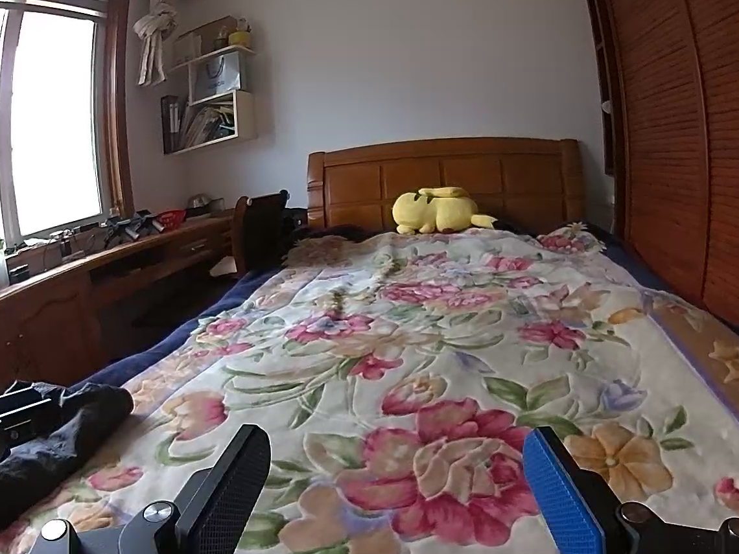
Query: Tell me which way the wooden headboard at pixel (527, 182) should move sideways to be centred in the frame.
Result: left
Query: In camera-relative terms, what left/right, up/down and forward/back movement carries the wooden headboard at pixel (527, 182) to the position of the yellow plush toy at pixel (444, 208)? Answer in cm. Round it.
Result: 43 cm to the left; 19 cm down; 12 cm back
